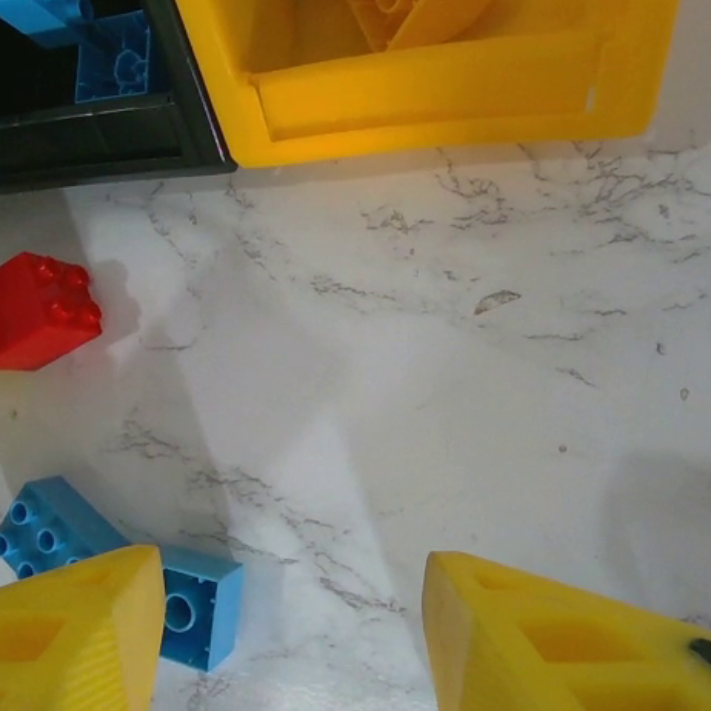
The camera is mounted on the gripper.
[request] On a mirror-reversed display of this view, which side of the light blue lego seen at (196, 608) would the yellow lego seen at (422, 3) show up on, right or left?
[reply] left
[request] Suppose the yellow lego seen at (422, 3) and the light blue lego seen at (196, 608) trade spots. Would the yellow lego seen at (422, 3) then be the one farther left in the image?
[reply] yes
